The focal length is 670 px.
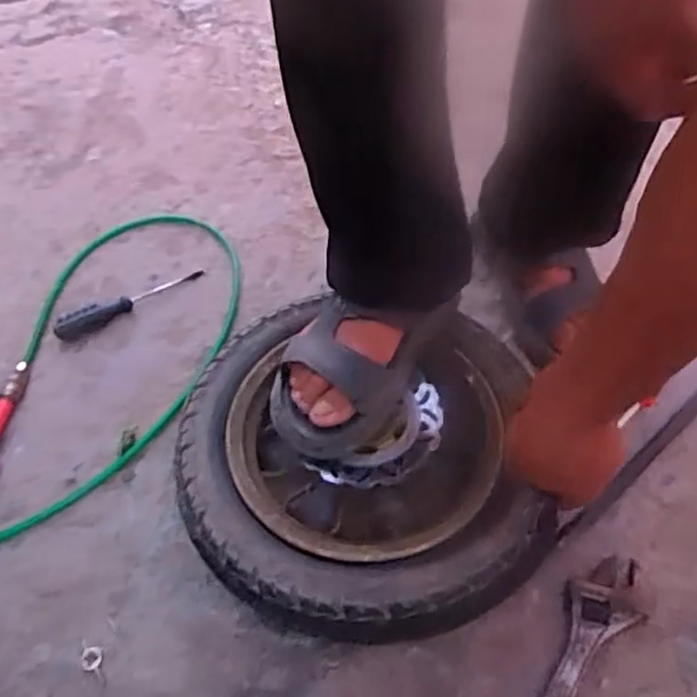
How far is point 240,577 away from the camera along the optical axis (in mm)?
581

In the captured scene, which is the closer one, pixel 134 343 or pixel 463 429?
pixel 463 429

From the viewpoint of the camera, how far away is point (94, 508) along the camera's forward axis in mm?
703

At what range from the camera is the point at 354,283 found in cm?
65.6

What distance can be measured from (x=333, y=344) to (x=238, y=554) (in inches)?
8.27

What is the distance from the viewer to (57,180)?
3.308 ft

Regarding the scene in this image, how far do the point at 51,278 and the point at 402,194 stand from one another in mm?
500

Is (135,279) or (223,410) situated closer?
(223,410)

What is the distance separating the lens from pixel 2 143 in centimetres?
108.6

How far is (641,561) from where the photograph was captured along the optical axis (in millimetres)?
648

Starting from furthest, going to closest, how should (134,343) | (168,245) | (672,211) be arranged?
(168,245) → (134,343) → (672,211)

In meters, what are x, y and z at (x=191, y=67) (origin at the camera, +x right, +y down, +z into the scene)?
(-0.270, -0.484, 1.147)

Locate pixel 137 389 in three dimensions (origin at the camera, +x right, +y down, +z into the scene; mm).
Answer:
(-247, 48, 781)

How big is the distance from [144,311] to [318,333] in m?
0.30

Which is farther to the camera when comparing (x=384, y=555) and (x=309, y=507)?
(x=309, y=507)

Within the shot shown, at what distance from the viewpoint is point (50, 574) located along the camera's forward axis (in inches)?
26.23

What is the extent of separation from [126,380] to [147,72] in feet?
2.09

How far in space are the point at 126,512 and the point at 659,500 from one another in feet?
1.83

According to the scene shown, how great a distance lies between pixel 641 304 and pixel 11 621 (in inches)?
24.93

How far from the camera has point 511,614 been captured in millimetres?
636

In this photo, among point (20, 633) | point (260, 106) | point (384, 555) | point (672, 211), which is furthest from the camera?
point (260, 106)

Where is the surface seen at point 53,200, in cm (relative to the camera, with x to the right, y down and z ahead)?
(-43.2, -21.7, 97.6)

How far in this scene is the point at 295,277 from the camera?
34.64 inches
